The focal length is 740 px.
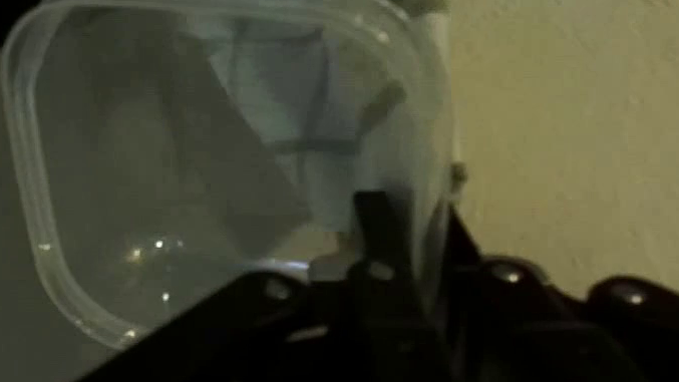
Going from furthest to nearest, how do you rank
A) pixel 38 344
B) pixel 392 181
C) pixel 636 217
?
pixel 38 344 > pixel 636 217 > pixel 392 181

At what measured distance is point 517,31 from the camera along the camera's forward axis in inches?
14.91

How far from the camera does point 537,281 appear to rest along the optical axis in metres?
0.131

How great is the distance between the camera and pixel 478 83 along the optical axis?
14.50 inches

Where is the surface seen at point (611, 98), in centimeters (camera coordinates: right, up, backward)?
(12.0, 4.2, -34.2)

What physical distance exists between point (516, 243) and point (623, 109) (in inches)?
3.09

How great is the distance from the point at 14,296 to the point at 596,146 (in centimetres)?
29.9

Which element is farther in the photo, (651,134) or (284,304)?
(651,134)

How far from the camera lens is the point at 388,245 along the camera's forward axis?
143mm

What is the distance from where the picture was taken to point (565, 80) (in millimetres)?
354

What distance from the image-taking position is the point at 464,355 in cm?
13.6

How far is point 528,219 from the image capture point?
0.324 metres

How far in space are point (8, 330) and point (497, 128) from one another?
0.268 m

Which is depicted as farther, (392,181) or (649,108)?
(649,108)

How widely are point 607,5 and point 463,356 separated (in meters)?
0.285

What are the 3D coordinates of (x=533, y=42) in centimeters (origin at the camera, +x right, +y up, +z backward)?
(9.4, 7.4, -37.2)

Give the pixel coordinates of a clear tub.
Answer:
[158, 139]

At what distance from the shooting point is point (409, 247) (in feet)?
0.513
